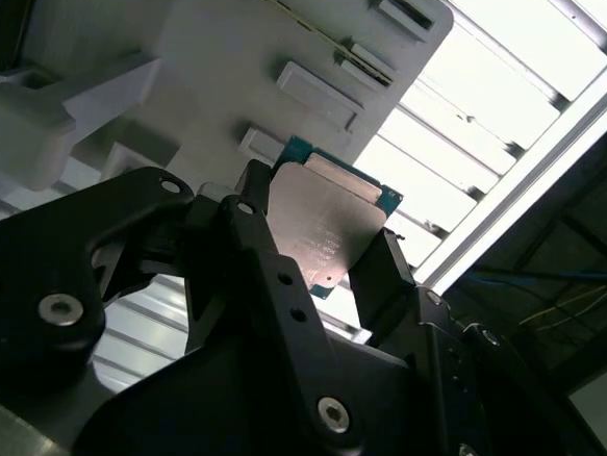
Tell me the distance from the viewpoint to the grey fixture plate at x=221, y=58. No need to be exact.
0.25 m
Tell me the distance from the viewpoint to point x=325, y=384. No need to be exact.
0.06 m
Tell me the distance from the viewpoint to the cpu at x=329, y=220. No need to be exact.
0.14 m
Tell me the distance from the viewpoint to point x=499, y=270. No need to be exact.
1.25 m
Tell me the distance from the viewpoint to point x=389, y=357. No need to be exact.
0.09 m
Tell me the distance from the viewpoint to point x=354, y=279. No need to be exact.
0.15 m
